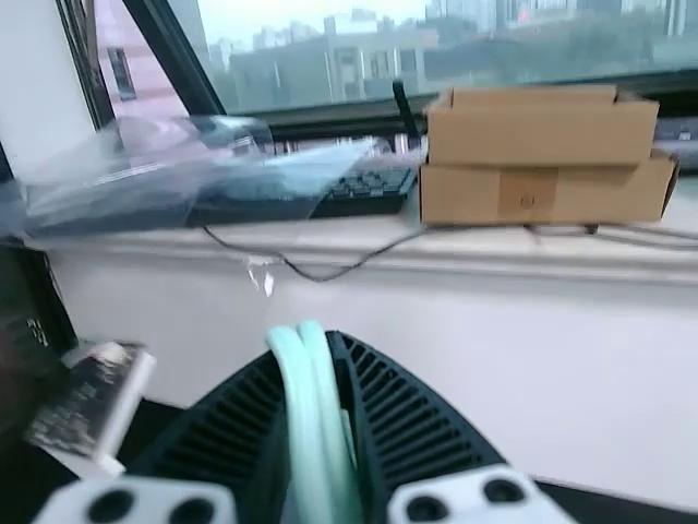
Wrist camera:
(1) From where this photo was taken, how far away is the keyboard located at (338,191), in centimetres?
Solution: I'd say 45.7 cm.
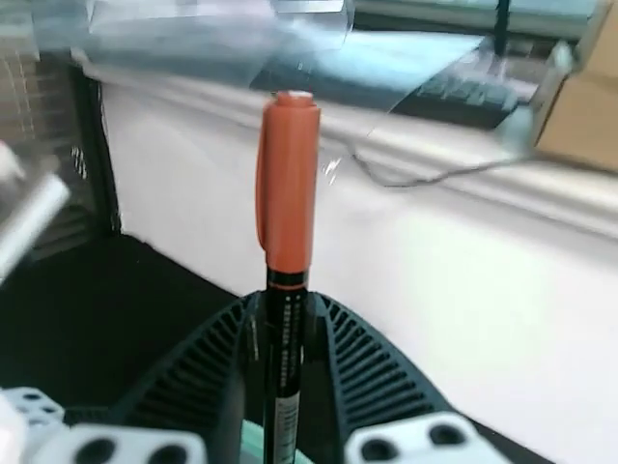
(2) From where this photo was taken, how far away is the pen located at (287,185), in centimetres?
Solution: I'd say 11.0 cm.
